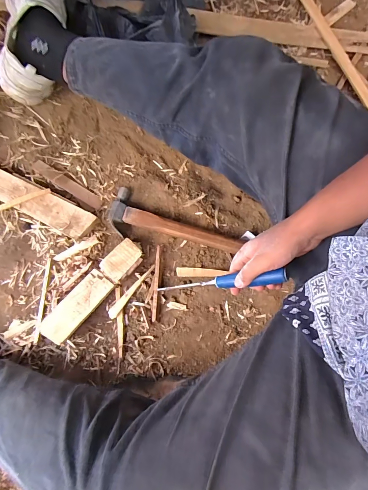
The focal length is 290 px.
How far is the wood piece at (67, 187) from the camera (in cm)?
57.3
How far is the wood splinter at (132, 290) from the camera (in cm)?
52.2
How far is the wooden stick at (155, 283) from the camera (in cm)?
52.4
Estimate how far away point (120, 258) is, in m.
0.513
